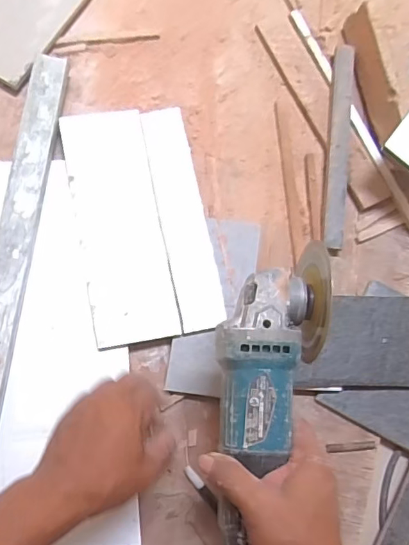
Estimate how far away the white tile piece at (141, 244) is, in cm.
52.5
